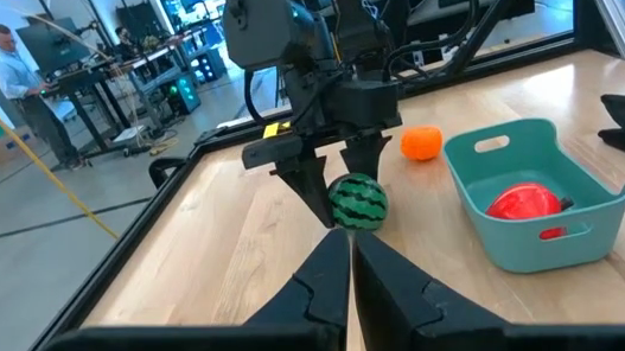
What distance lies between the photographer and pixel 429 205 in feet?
1.307

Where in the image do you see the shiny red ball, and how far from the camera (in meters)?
(528, 200), 0.280 meters

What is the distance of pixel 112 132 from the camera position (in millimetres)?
4041

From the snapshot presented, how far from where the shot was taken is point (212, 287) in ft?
1.284

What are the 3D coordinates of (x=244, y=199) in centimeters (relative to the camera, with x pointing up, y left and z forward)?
(-3.4, 9.5, 54.3)

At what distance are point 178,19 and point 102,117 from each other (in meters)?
1.500

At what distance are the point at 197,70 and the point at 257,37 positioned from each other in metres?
4.926

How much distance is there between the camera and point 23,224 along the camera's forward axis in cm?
311.3

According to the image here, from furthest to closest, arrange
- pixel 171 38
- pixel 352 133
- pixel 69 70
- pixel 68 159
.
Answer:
pixel 171 38, pixel 68 159, pixel 69 70, pixel 352 133

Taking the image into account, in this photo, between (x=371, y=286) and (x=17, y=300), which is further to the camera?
(x=17, y=300)

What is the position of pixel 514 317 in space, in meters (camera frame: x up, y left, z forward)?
(-0.097, -0.138, 0.256)

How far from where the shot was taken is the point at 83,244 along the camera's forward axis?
244.3 cm

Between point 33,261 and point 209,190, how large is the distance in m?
2.515

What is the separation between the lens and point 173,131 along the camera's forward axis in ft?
12.626

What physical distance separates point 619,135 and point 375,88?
262 millimetres

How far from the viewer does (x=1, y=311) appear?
6.642 ft

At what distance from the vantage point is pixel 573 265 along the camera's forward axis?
0.277m

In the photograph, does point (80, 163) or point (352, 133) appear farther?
point (80, 163)
